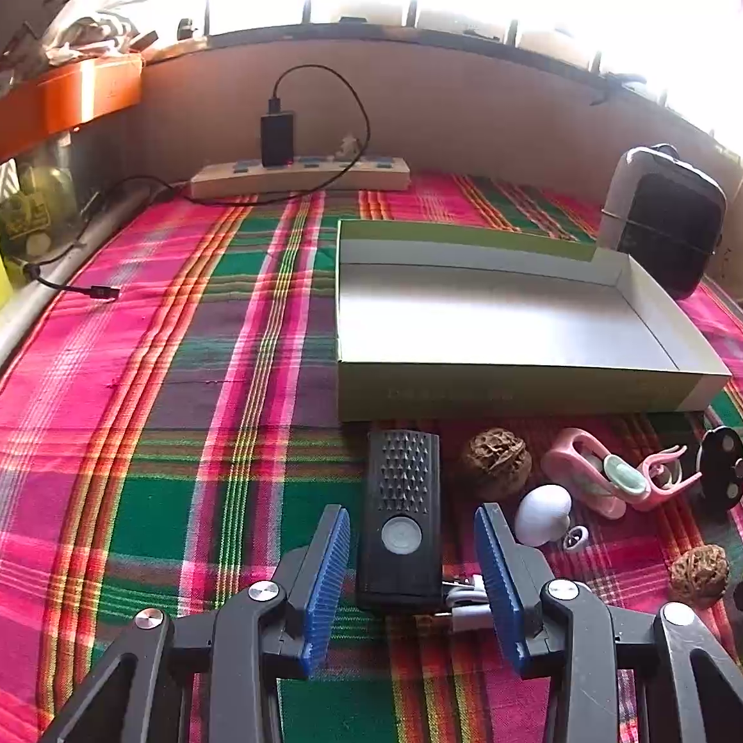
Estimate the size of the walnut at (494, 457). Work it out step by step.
Actual span ≈ 2.6 cm
Edges: (483, 432), (511, 494)
Apparent span = √((511 − 483)² + (494 − 432)²) = 68 px
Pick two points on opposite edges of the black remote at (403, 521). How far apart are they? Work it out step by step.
Actual span ≈ 2.5 cm
Edges: (363, 521), (439, 521)
Apparent span = 439 − 363 = 76 px
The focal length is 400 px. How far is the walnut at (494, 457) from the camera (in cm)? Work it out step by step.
Distance from the camera = focal length × actual span ÷ apparent span = 400 × 2.6 ÷ 68 = 15.3 cm
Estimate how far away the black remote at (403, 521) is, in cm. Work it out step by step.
Distance from the camera = focal length × actual span ÷ apparent span = 400 × 2.5 ÷ 76 = 13.2 cm
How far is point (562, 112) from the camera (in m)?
0.419
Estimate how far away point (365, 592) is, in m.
0.109
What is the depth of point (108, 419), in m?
0.157
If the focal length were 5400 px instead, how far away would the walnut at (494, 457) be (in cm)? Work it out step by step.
Distance from the camera = focal length × actual span ÷ apparent span = 5400 × 2.6 ÷ 68 = 206.5 cm
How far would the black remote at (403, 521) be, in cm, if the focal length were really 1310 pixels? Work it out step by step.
Distance from the camera = focal length × actual span ÷ apparent span = 1310 × 2.5 ÷ 76 = 43.1 cm
